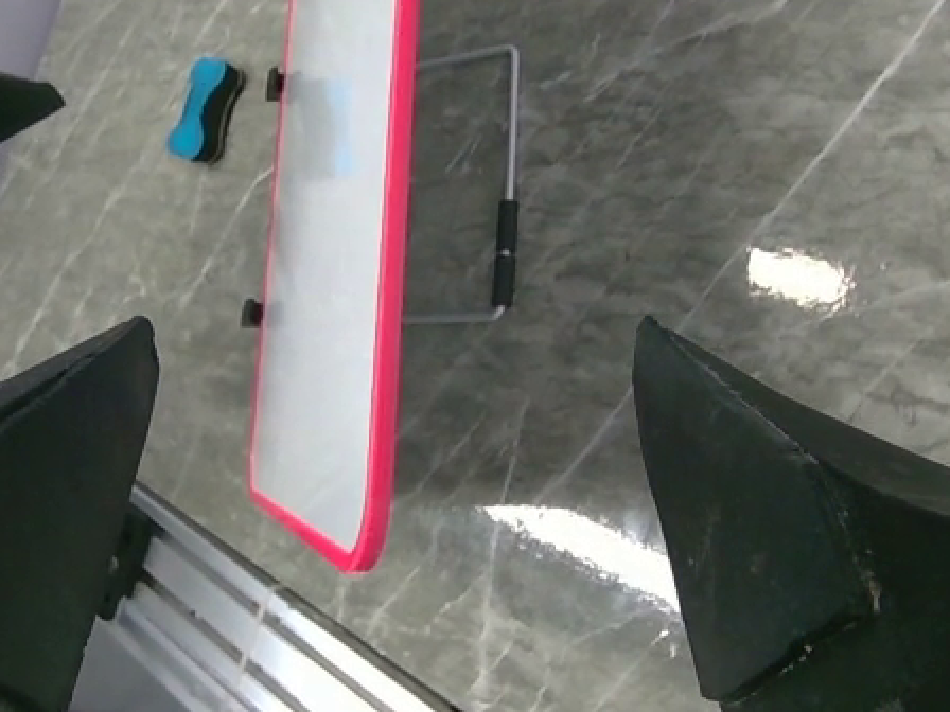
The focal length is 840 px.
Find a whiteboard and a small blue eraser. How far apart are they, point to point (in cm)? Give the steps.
Whiteboard: pixel (325, 397), depth ≈ 28.0 cm
Small blue eraser: pixel (198, 136), depth ≈ 57.0 cm
Difference across the image ≈ 17.2 cm
Depth difference = 57.0 − 28.0 = 29.0 cm
Distance = √(difference across the image² + depth difference²) = √(17.2² + 29.0²) = 33.7 cm
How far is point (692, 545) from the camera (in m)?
0.115
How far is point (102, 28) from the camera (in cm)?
71.3
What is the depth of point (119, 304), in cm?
61.3
